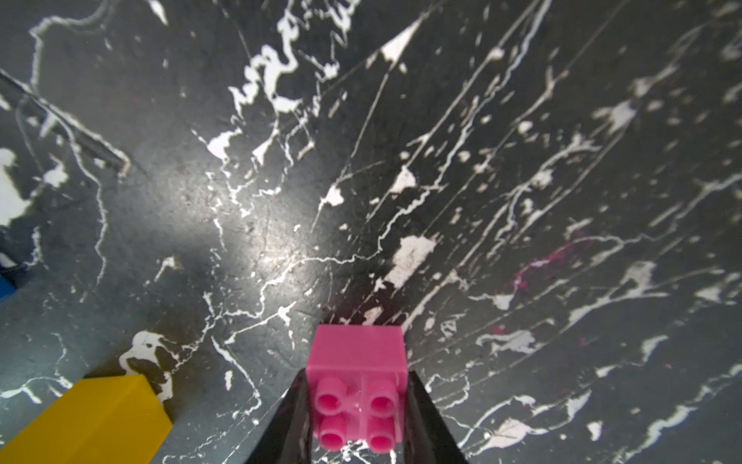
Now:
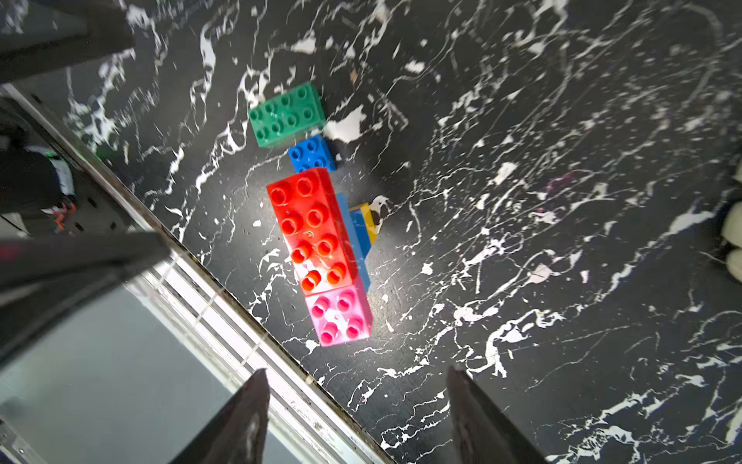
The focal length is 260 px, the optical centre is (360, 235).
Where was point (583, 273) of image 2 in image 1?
[593, 426]
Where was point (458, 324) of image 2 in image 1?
out of view
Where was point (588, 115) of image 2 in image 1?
[618, 92]
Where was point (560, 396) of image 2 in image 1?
out of view
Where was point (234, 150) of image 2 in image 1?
out of view
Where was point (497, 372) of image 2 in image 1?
out of view
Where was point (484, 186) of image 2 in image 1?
[369, 294]
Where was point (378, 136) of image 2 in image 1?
[73, 204]
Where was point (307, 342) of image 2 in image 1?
out of view
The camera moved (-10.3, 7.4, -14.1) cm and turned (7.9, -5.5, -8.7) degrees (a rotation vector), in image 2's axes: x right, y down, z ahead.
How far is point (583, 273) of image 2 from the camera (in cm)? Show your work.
Same point in image 1: (593, 426)
Lens distortion: small, but non-square pixels can throw off triangulation
Estimated depth ≈ 23.0 cm
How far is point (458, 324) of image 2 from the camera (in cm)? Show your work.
Same point in image 1: out of view, so can't triangulate
Estimated depth ≈ 26.2 cm
